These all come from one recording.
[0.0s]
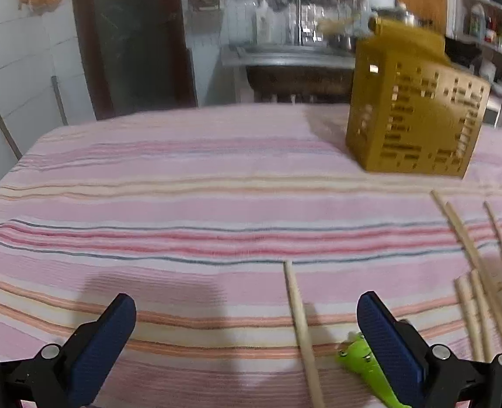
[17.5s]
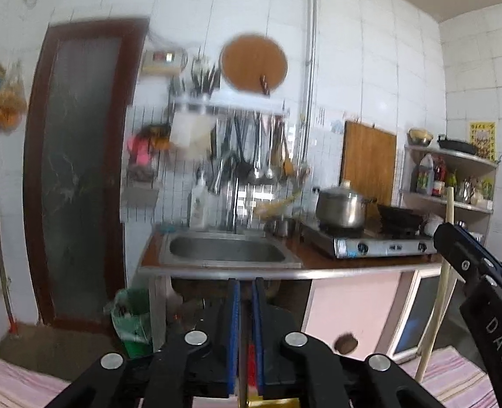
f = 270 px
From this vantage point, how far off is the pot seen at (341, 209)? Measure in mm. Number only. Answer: 1137
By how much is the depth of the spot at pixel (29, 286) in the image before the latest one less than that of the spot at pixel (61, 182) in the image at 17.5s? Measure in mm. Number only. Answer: 1063
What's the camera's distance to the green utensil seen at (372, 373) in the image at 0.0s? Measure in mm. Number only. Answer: 105
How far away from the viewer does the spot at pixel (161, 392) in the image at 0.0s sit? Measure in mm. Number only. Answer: 107
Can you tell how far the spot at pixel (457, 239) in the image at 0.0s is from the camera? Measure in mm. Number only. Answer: 181
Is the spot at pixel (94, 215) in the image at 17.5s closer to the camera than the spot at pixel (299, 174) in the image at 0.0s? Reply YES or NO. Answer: NO
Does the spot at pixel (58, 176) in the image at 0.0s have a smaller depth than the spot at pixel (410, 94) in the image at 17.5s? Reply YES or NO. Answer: YES
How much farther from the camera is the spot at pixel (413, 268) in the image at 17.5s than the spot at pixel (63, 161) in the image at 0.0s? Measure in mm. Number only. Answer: 791
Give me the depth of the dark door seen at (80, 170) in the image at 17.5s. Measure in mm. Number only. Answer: 1226
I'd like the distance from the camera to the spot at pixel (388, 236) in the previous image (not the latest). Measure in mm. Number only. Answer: 189
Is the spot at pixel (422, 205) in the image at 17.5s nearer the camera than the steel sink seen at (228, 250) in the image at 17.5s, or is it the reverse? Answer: steel sink seen at (228, 250) in the image at 17.5s
